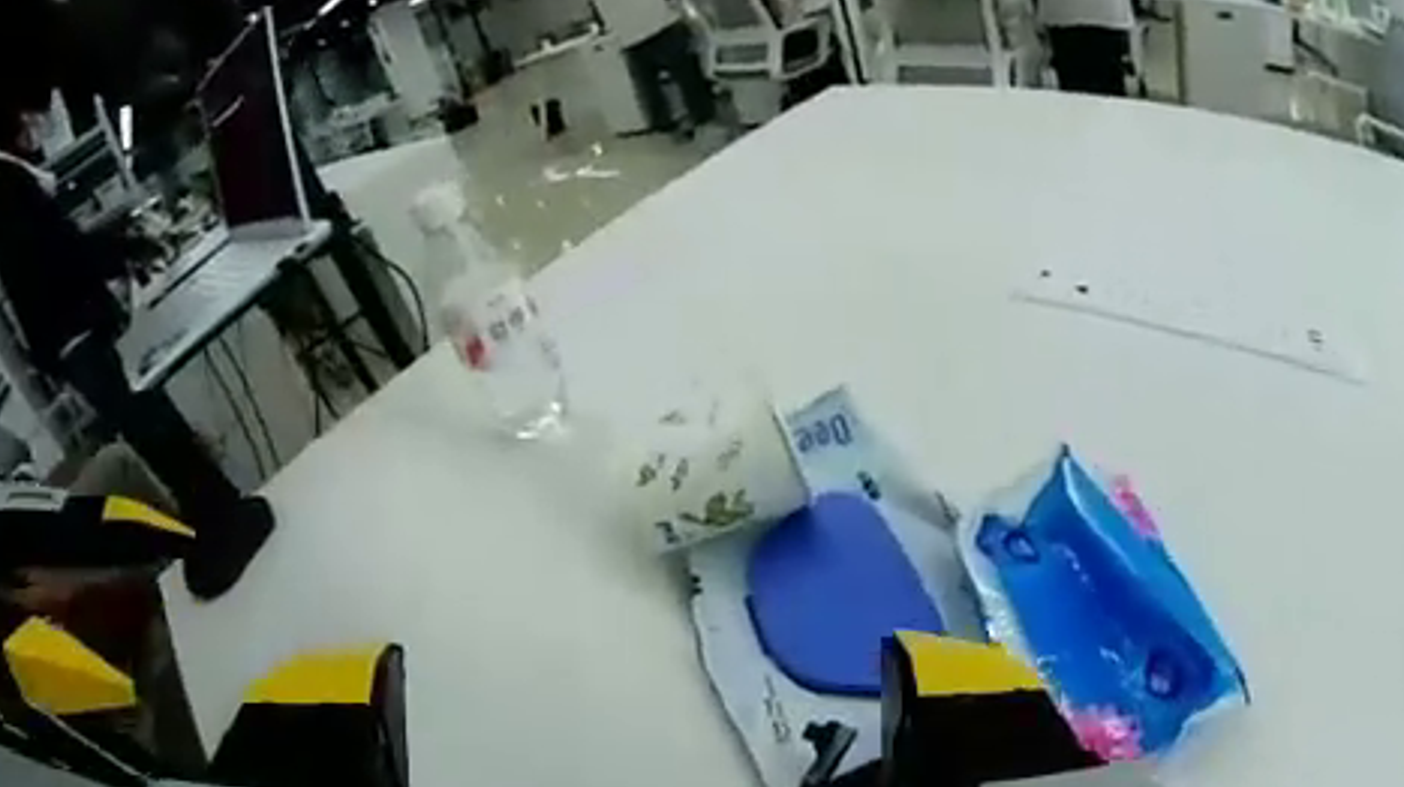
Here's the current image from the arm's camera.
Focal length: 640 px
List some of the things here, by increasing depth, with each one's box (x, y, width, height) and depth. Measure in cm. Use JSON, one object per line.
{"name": "blue plastic packet", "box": [962, 448, 286, 312], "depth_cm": 20.1}
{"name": "white patterned paper cup", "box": [616, 390, 193, 163], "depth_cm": 26.7}
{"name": "clear plastic bottle", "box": [412, 183, 153, 256], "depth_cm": 37.5}
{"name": "laptop", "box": [120, 9, 208, 378], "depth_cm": 61.1}

